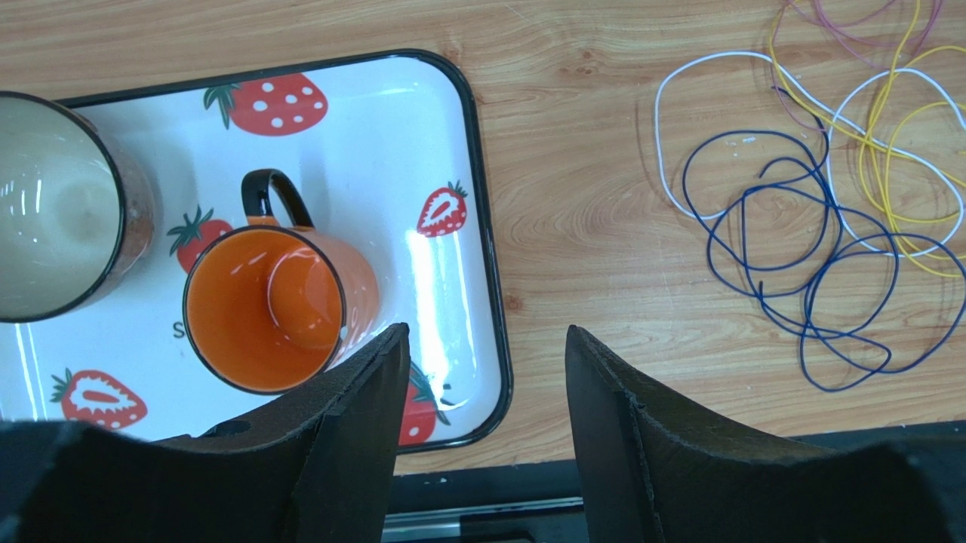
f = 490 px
Operator: If a vertical line through the gripper splits the frame and I delete the piece lacking the orange mug at (x=266, y=305), is it the right or left piece that gets deleted?
Robot: right
Operator: To place a caption next to the orange mug at (x=266, y=305) outside the gap between the orange mug at (x=266, y=305) and the gripper, should it sit to the right or left of the orange mug at (x=266, y=305)?
Robot: left
